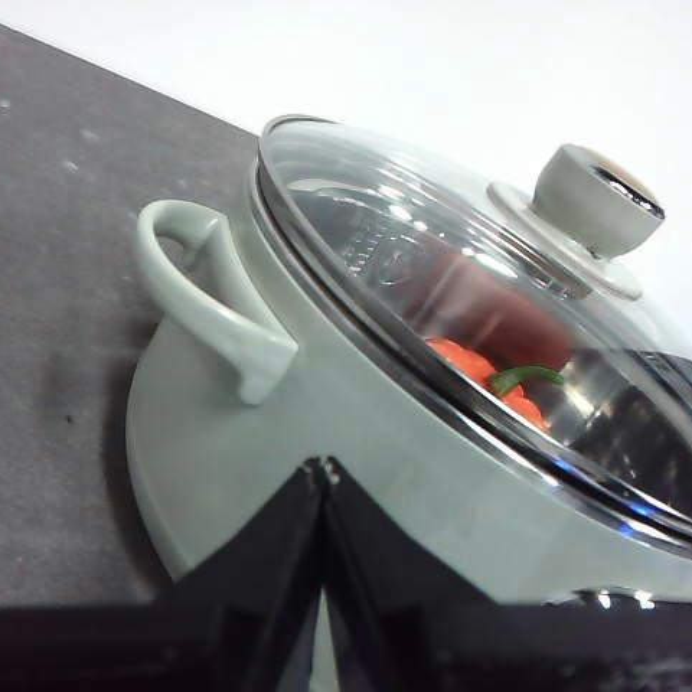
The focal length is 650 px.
With respect to the gripper tips, the lateral displacement of the steamer at (339, 411) is 0.2 inches to the right.
For the fingertips to be even with the steamer at (339, 411), the arm must advance 1.9 inches.
